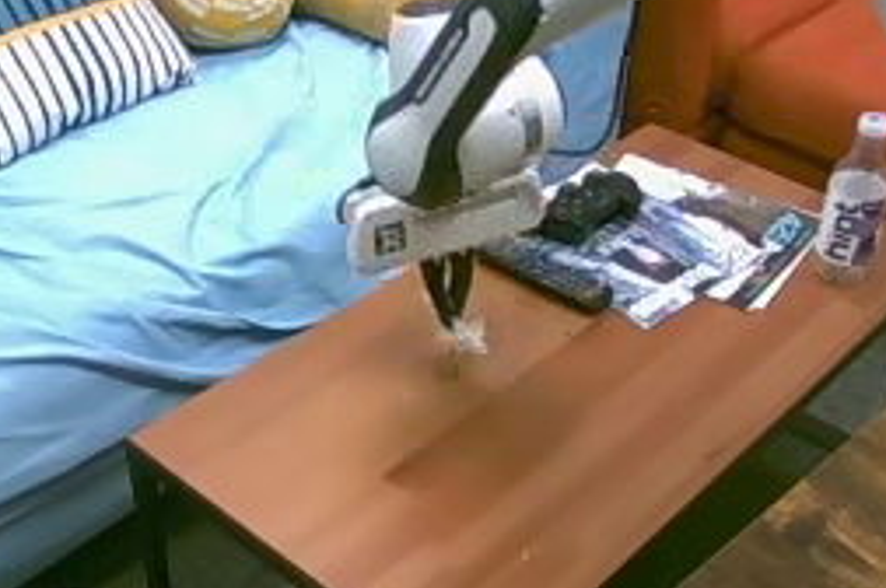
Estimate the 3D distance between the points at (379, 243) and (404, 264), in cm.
3.8
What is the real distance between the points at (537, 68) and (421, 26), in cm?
10.6
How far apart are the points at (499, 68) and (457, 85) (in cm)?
4.5
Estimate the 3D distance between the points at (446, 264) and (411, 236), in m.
0.059
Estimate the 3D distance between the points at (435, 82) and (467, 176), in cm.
9.3
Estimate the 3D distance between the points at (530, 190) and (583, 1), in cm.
35.9
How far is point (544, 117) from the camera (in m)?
1.177
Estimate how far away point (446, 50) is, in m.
1.062
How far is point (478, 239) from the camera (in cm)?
135.0
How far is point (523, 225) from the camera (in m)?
1.362
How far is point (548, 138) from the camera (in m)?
1.188
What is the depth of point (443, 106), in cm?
108.4
